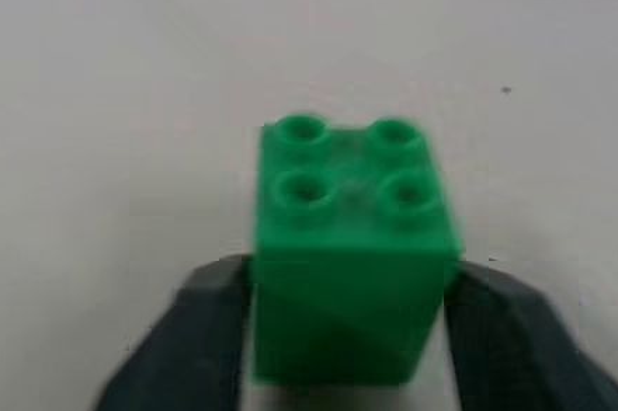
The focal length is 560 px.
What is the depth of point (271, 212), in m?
0.089
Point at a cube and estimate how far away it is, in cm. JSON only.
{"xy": [350, 246], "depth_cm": 8.4}
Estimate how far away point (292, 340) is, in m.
0.098
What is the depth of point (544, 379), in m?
0.065
